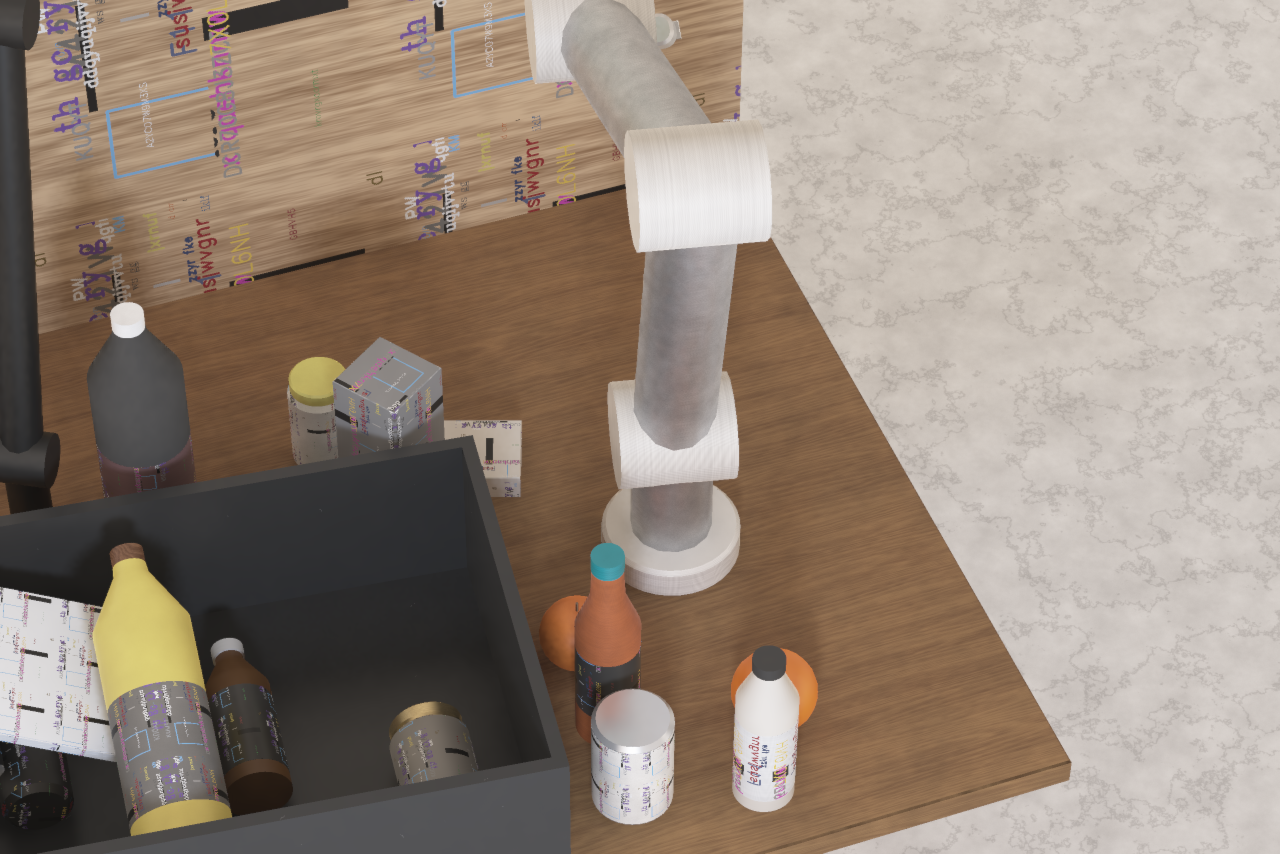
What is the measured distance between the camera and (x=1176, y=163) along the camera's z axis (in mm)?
5317

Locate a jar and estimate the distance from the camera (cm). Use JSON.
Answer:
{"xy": [313, 409], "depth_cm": 355.1}

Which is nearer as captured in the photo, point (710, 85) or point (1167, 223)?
point (710, 85)

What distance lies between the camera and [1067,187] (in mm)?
5280

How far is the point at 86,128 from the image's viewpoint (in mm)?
3585

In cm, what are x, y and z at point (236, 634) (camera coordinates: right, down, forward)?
(-37.9, 19.5, 347.4)

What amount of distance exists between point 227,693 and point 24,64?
23.35 inches

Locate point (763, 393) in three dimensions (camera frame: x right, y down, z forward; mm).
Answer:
(123, -33, 3699)

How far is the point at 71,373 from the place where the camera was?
12.183 feet

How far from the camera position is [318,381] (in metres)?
3.553

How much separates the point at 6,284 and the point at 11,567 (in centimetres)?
26.5

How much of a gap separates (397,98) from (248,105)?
0.156m

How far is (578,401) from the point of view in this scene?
3.690 metres

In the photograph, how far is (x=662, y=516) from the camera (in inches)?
136.65

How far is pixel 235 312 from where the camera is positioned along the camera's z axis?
3.775 m

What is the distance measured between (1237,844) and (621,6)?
1.638m

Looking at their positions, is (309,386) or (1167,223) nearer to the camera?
(309,386)

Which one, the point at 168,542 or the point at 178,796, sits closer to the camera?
the point at 178,796
